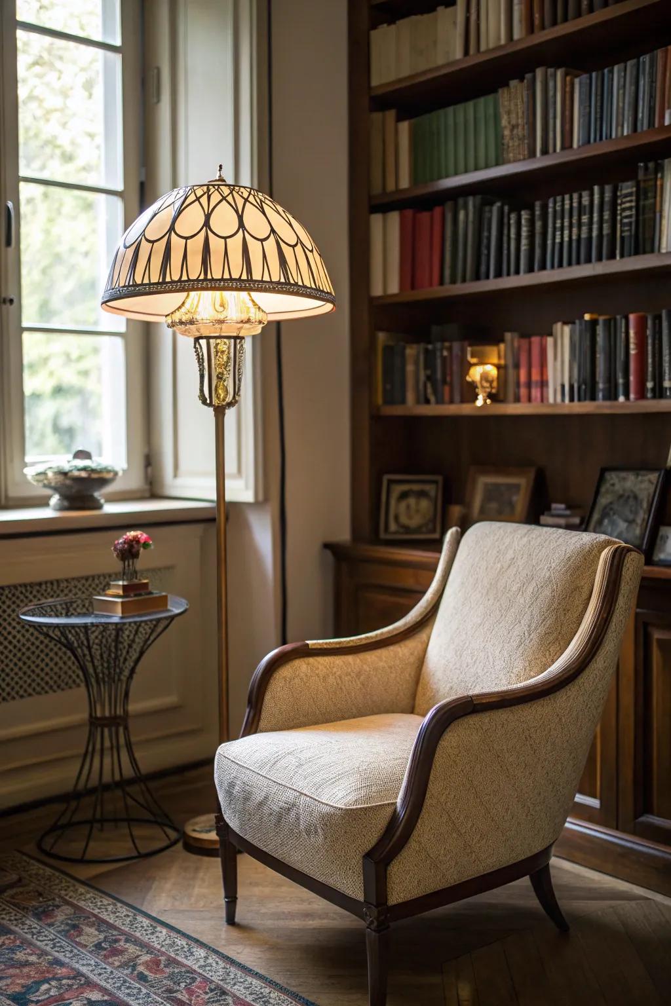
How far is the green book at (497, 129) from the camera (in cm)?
310.2
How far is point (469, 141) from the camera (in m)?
3.182
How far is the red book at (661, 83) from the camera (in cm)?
268.2
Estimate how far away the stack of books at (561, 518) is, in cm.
308.0
